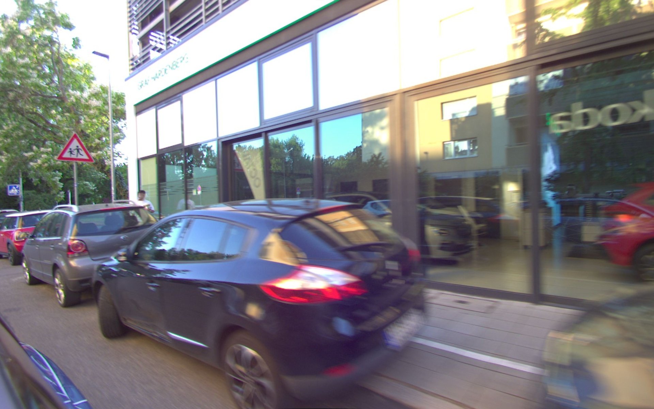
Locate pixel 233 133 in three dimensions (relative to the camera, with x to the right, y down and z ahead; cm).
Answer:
(-214, -164, 820)

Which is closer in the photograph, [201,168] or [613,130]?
[613,130]

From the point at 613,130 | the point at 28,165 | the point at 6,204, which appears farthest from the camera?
the point at 6,204

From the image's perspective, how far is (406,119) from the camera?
209 inches

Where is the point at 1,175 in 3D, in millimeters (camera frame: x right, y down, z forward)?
(-16475, -1376, 17498)

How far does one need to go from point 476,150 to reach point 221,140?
241 inches

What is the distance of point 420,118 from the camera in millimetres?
5171

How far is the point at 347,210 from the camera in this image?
9.05 ft

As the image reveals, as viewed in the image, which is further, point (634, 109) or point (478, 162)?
point (634, 109)

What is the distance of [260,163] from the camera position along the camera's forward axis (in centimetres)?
817

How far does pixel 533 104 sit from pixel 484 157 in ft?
2.69

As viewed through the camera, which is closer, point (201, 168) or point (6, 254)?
point (6, 254)

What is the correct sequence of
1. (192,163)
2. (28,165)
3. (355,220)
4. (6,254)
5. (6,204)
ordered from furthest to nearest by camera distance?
1. (192,163)
2. (6,204)
3. (28,165)
4. (6,254)
5. (355,220)

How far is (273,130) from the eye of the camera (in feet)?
24.3

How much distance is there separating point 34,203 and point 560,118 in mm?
43299

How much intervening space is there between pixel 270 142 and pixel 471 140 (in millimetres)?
4283

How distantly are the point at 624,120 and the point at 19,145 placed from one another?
3523 centimetres

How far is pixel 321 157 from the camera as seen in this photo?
6.45 metres

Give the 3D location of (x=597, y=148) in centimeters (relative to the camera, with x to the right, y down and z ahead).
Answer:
(1095, -212, 1348)

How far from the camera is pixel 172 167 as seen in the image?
44624 millimetres

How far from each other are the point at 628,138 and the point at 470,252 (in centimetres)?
1718

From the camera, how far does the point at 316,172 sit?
21.0ft

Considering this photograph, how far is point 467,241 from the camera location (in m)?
4.70
